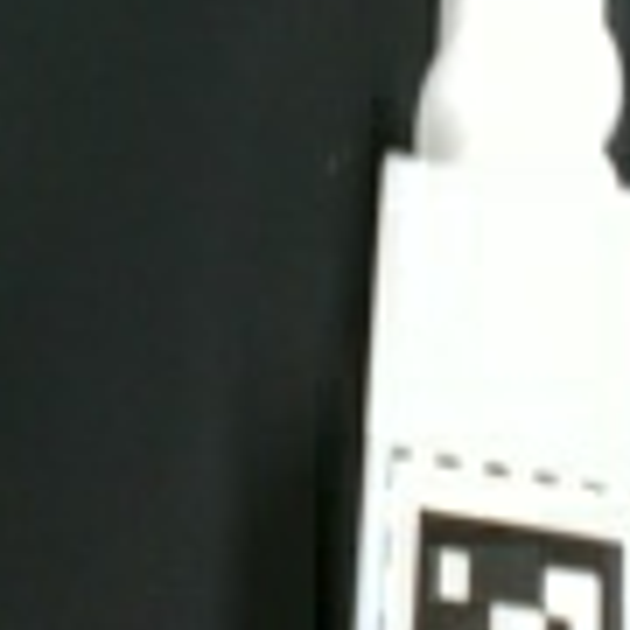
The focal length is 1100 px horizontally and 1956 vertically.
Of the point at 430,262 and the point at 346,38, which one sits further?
the point at 346,38

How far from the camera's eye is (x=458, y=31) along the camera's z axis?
0.413ft

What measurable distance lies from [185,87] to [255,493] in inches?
1.39

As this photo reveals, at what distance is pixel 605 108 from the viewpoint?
122 millimetres

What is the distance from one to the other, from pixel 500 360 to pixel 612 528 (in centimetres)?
1.4

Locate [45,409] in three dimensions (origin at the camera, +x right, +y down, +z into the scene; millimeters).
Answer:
(-33, 7, 140)

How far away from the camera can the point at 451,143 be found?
121mm

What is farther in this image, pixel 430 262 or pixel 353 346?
pixel 353 346

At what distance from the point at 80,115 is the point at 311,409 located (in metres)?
0.040

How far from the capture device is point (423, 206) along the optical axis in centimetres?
11.1

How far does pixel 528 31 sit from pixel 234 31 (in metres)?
0.047

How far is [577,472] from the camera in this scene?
103 millimetres

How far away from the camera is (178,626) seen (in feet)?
0.429

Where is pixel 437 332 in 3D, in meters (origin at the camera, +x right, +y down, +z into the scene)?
(0.012, 0.001, 0.107)

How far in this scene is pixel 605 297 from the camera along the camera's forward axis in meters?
0.108

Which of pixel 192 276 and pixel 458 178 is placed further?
pixel 192 276

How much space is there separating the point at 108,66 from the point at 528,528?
77 mm

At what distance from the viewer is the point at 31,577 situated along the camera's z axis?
0.133 metres

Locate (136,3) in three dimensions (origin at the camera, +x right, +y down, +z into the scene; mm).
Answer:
(-24, -24, 156)

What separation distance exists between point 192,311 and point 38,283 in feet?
0.065

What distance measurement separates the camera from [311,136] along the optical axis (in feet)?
0.490

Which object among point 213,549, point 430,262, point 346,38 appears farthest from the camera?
point 346,38

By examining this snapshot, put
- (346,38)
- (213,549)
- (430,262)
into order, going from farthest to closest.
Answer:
(346,38), (213,549), (430,262)
